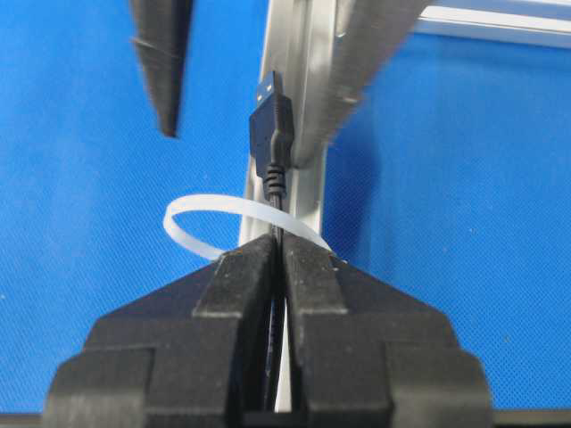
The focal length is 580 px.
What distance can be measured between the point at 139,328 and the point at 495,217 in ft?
0.67

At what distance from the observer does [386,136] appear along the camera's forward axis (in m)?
0.26

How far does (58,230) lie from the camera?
0.24 metres

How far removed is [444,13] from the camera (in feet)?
0.88

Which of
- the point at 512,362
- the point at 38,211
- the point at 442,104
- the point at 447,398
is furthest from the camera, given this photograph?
the point at 442,104

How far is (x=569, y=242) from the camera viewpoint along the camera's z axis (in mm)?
243

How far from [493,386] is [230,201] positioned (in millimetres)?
127

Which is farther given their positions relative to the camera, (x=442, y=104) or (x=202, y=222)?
(x=442, y=104)

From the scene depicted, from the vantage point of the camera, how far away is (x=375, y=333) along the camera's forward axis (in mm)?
78

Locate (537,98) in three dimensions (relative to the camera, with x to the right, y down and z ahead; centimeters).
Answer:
(12.1, -5.9, 27.5)

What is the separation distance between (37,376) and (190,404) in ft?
0.56

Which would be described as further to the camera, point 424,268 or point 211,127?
point 211,127

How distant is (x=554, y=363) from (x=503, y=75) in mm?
138

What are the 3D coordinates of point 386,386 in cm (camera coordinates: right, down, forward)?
(1.2, 1.9, 6.8)

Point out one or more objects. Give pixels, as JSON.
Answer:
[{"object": "wire", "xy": [272, 117]}]

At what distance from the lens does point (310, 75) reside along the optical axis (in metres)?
0.24

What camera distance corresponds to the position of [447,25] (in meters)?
0.27

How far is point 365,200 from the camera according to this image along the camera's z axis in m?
0.25
